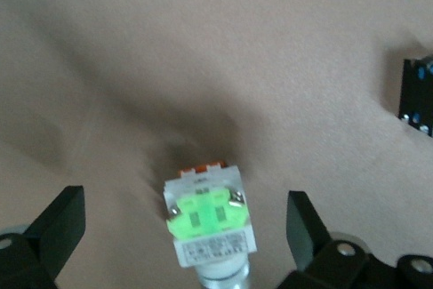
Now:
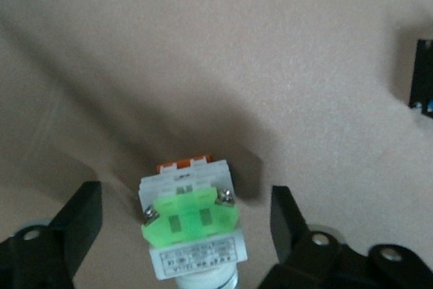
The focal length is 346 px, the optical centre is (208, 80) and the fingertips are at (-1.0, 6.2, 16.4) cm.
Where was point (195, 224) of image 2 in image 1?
[212, 220]
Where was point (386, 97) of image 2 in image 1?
[377, 109]
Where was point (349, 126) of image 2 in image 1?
[345, 135]
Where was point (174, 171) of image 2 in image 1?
[193, 175]
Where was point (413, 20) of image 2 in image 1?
[400, 42]
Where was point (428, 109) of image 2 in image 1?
[413, 121]
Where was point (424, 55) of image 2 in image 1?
[409, 73]
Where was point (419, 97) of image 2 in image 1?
[406, 110]
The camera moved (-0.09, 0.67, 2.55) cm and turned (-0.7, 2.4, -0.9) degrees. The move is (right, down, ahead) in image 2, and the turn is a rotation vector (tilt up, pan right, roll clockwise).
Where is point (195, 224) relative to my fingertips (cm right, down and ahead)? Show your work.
Same point in image 1: (212, 220)
Lens distortion: small, but the point shifts too little to triangulate reliably
Estimated depth ≈ 12.9 cm
Right of the camera = (x − centre x) × depth ÷ focal length = (195 − 208) × 12.9 ÷ 346 = -0.5 cm
Down from the camera = (y − centre y) × depth ÷ focal length = (224 − 80) × 12.9 ÷ 346 = 5.4 cm
From the fingertips = (right, down, depth) − fingertips = (-0.5, 5.4, 12.9) − (-1.0, 6.2, 16.4) = (0.5, -0.8, -3.5) cm
Is that point where the fingertips would close? maybe
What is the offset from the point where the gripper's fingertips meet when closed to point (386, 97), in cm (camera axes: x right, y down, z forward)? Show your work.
Same point in image 1: (377, 109)
Lens distortion: small
With the camera's turn undone = (377, 109) rotated by (0.7, -2.4, 0.9) degrees = (359, 107)
Disparity in x = 359 − 386 = -27 px
Pixels from centre = 359 − 208 = 151 px
Depth = (focal length × move right − pixels from centre × move ahead) ÷ disparity = (346 × (-0.09) − 151 × 2.55) ÷ (-27) = (-31.14 − 385.05) ÷ (-27) = -416.19 ÷ (-27) = 15.4 cm
Right of the camera = (x − centre x) × depth ÷ focal length = (386 − 208) × 15.4 ÷ 346 = 7.9 cm
Down from the camera = (y − centre y) × depth ÷ focal length = (97 − 80) × 15.4 ÷ 346 = 0.8 cm
From the fingertips = (right, down, depth) − fingertips = (7.9, 0.8, 15.4) − (-1.0, 6.2, 16.4) = (8.9, -5.4, -1.0) cm
Is that point where the fingertips would close? no
